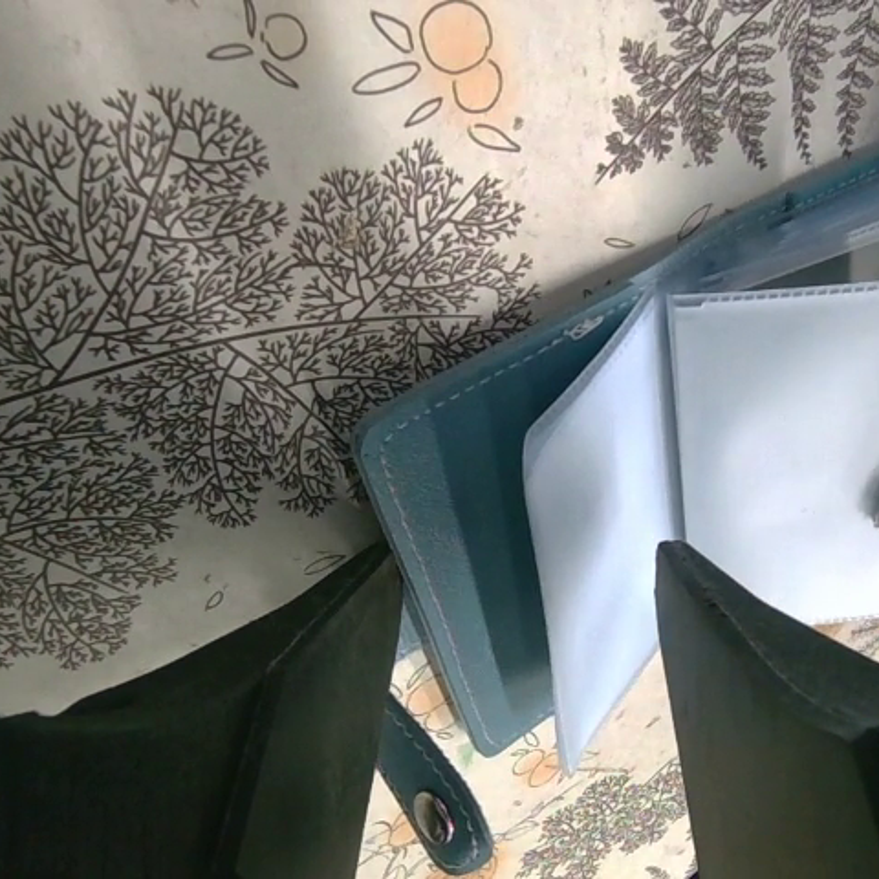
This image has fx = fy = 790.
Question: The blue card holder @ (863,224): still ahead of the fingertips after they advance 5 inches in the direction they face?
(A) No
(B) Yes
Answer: A

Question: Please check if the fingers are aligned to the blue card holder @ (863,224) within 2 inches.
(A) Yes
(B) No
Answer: B

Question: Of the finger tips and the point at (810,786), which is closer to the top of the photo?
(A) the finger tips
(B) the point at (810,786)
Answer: A

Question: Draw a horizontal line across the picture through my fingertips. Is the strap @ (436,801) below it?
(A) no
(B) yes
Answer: B

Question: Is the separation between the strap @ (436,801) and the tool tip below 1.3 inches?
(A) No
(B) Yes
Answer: A

